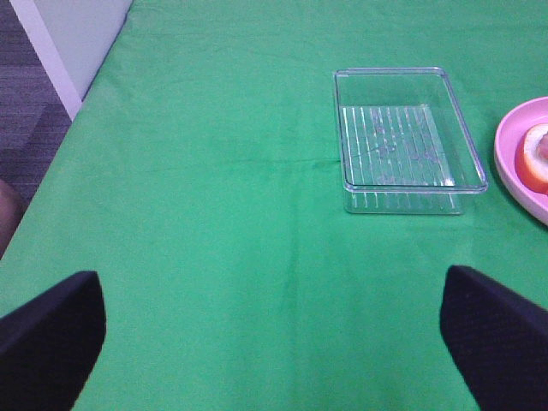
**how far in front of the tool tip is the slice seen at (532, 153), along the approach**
Roughly 33.3 centimetres.

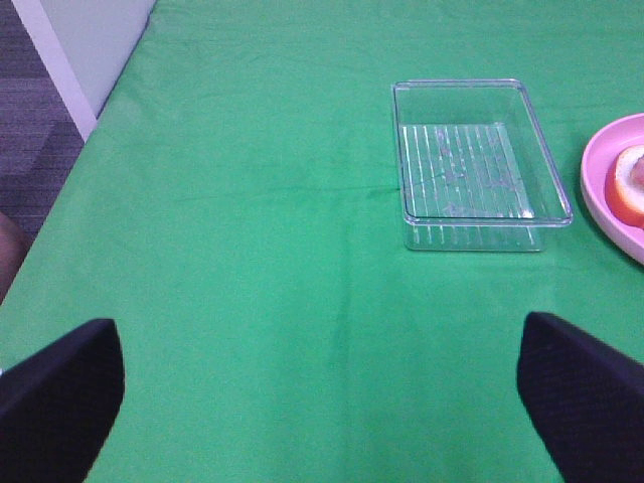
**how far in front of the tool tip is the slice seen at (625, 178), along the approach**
Roughly 33.5 centimetres.

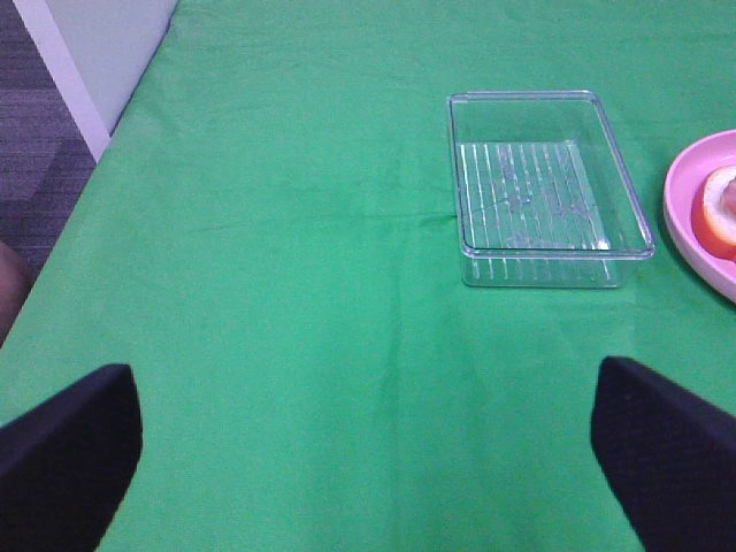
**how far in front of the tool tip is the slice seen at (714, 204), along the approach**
Roughly 33.5 centimetres.

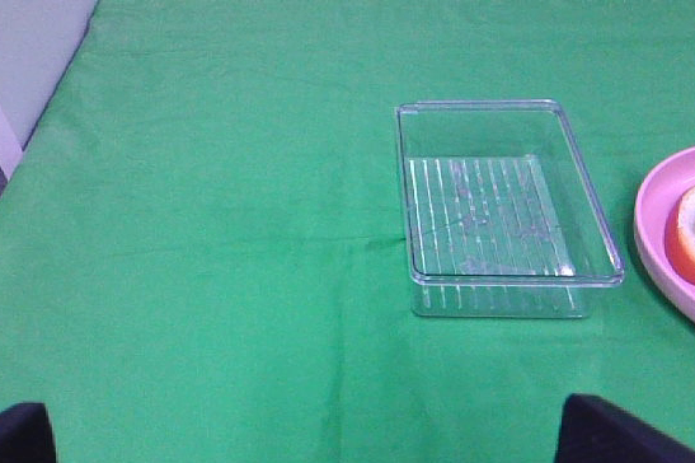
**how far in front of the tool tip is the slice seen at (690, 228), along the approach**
Roughly 33.3 centimetres.

